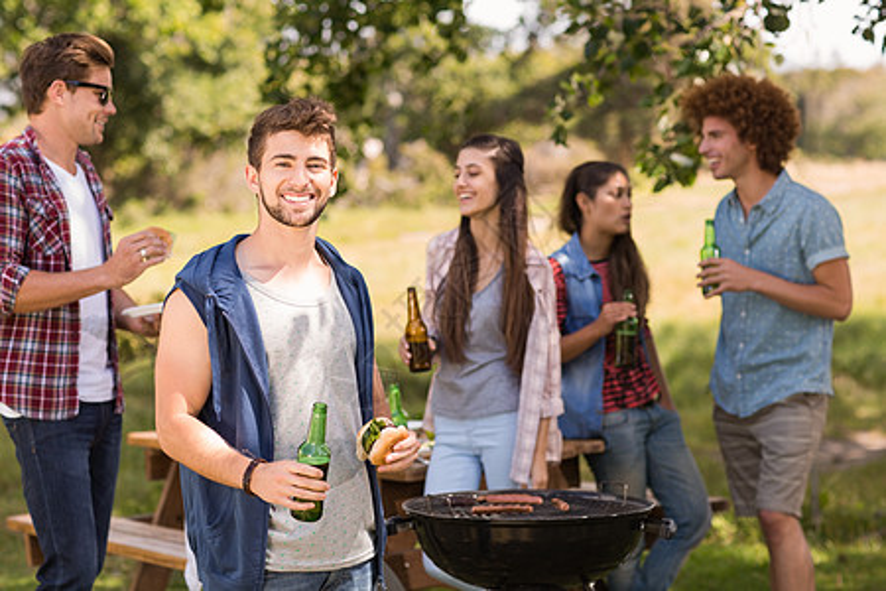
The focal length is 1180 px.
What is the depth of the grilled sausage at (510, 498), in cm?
358.3
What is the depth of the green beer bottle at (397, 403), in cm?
368.5
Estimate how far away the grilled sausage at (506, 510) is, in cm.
346.4
